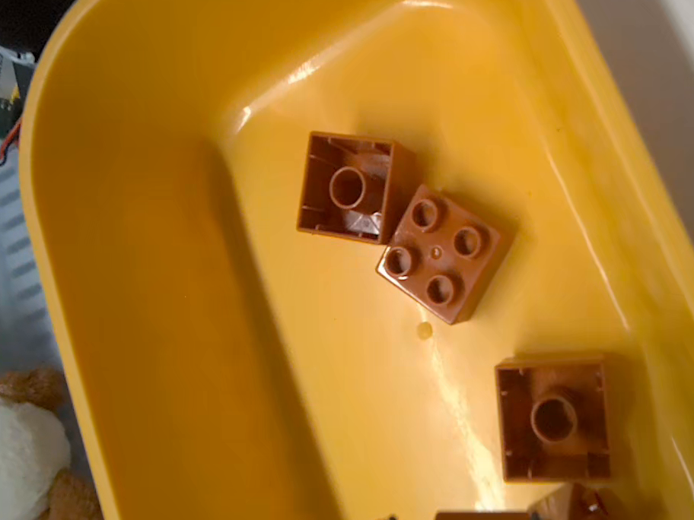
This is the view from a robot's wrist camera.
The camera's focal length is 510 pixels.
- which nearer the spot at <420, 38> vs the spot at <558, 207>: the spot at <558, 207>
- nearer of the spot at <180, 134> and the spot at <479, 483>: the spot at <479, 483>
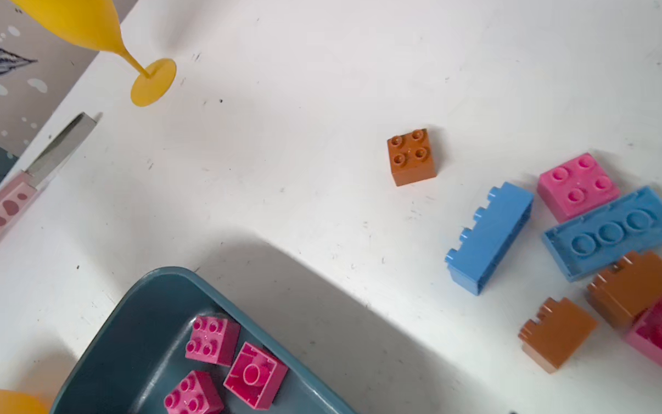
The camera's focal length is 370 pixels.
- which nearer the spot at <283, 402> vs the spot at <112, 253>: the spot at <283, 402>
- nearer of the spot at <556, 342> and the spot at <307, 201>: the spot at <556, 342>
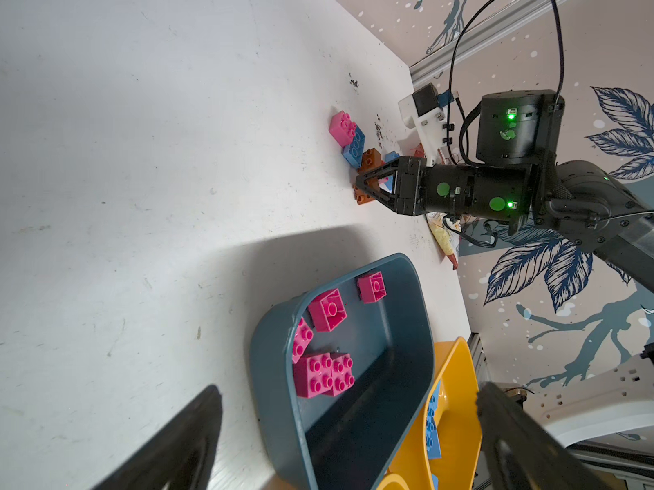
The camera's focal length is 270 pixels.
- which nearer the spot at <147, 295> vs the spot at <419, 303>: the spot at <147, 295>
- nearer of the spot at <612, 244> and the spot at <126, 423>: the spot at <126, 423>
